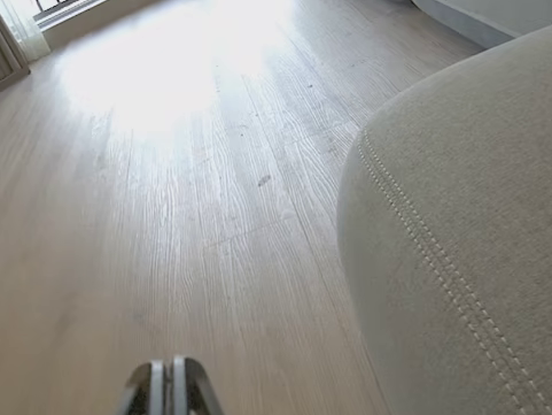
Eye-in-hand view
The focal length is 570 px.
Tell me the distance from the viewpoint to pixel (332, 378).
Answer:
approximately 71.8 cm
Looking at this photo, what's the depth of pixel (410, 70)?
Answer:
approximately 138.9 cm
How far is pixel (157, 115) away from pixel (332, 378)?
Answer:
approximately 121.0 cm
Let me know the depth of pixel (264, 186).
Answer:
approximately 117.1 cm
